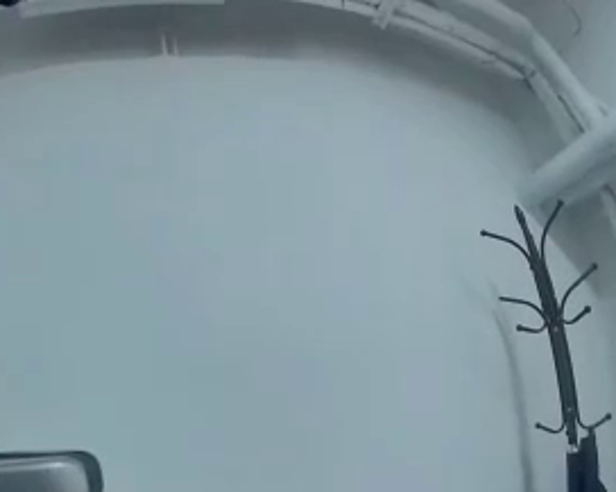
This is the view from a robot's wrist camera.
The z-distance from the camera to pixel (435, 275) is 1319 mm.
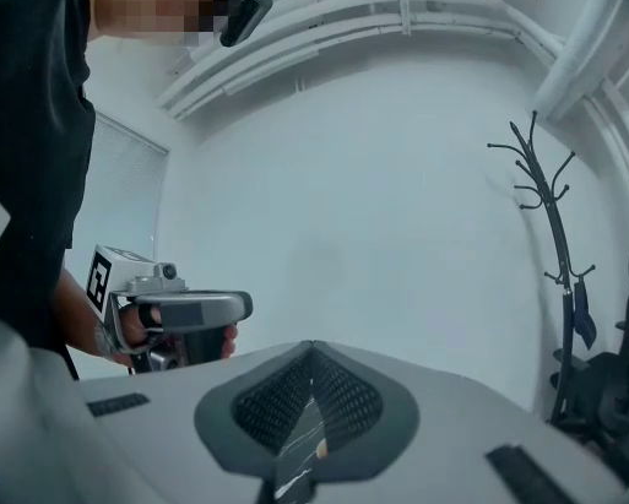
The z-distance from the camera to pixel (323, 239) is 1009 mm.
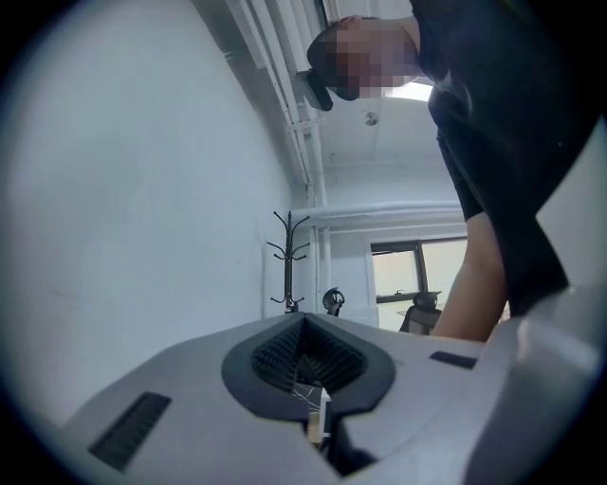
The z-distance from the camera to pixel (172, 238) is 446 mm.
